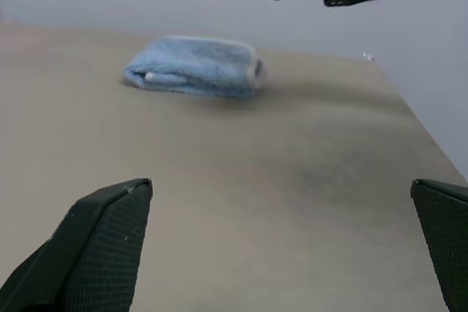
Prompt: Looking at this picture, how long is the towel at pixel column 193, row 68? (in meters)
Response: 0.156

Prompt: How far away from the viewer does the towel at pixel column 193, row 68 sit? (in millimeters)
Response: 446

